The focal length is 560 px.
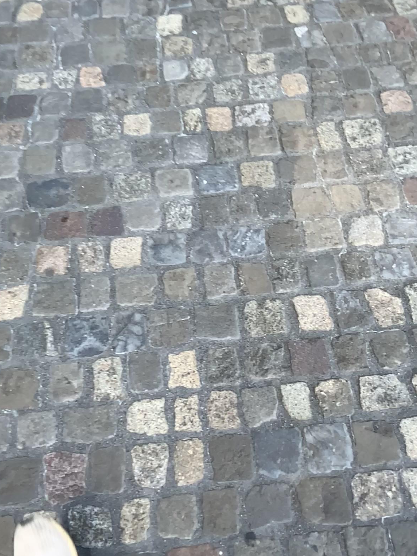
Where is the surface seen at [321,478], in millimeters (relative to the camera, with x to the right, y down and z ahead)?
(240, 424, 1209)

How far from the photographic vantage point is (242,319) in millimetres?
1369

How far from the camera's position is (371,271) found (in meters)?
1.43

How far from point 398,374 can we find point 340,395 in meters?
0.15

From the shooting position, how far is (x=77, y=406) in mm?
1277

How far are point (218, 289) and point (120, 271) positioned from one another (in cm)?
25

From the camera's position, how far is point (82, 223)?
1.48 m

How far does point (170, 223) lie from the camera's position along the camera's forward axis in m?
1.49

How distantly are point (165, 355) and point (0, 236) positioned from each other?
547 mm

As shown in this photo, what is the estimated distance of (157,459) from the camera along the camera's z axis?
1224 mm

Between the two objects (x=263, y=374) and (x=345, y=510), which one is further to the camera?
(x=263, y=374)

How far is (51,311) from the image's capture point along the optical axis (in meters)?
1.37

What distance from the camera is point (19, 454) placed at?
4.03 feet

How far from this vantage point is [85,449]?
1.24m

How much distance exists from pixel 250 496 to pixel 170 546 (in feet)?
0.62

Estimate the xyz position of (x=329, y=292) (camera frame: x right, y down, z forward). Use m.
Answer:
(0.30, 0.04, 1.41)

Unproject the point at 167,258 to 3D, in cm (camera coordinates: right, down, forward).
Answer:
(-10, -5, 144)

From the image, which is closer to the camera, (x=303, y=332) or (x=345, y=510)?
(x=345, y=510)

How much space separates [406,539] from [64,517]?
70cm

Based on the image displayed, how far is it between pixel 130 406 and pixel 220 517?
0.30 metres
